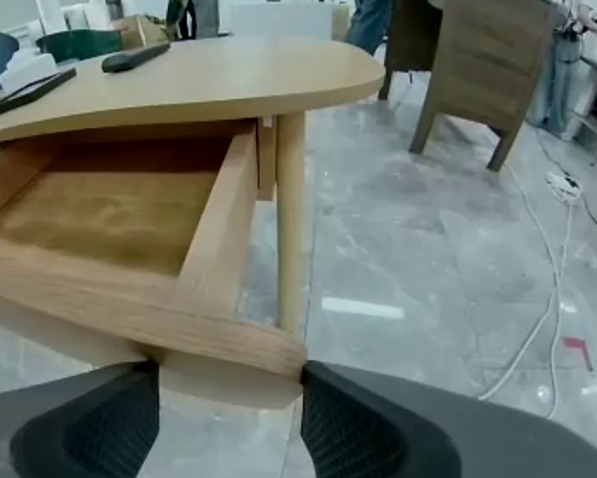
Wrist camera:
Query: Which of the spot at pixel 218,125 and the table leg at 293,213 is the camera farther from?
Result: the table leg at 293,213
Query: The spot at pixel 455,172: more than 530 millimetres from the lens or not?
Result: yes
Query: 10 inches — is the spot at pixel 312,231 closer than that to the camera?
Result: no
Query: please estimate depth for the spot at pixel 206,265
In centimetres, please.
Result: 10.6 centimetres
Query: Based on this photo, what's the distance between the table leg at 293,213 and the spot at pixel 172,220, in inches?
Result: 7.1 inches
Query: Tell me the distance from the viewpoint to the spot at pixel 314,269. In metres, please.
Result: 0.638 metres
